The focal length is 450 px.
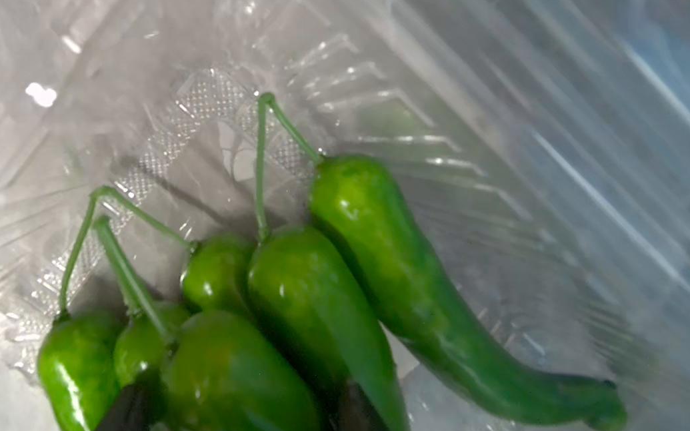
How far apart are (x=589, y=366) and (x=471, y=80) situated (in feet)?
0.309

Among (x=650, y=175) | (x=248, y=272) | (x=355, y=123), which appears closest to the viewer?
(x=248, y=272)

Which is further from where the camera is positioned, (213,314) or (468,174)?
(468,174)

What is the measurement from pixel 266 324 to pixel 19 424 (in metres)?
0.078

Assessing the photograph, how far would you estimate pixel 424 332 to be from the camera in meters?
0.121

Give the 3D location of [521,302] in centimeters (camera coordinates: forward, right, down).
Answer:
(15.9, 5.1, 2.3)

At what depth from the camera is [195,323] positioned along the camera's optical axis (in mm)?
95

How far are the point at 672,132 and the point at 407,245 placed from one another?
0.101 metres

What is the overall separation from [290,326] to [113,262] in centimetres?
5.0

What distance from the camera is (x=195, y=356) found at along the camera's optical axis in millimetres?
90

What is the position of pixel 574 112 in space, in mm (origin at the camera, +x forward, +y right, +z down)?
(152, 66, -30)

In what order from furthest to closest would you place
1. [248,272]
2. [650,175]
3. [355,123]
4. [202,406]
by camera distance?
[650,175] > [355,123] > [248,272] > [202,406]

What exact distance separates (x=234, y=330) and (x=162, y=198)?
43 millimetres

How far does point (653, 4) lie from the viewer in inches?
6.06

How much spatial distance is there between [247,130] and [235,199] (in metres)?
0.018

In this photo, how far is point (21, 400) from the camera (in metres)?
0.114

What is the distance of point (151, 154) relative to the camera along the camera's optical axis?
0.113m

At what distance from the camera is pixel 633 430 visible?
0.593ft

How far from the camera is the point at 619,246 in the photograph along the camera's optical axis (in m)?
0.166

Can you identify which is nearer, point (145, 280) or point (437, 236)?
point (145, 280)

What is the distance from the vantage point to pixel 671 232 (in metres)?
0.171

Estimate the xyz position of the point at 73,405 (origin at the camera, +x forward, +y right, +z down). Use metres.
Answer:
(0.101, -0.065, 0.043)
